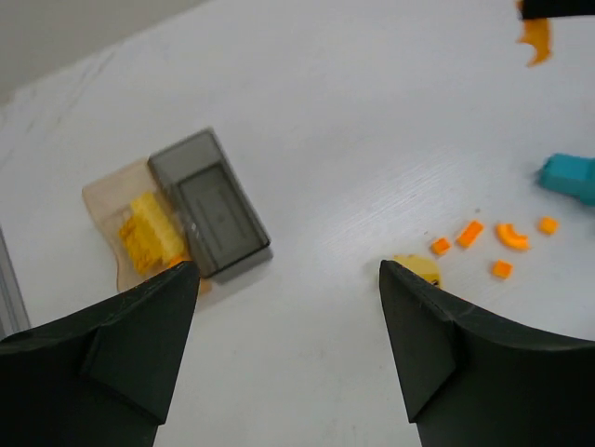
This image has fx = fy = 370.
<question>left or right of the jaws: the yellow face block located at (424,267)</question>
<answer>Pretty sure it's right.</answer>
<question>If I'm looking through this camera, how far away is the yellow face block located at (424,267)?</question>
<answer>I'd estimate 39.0 cm.</answer>
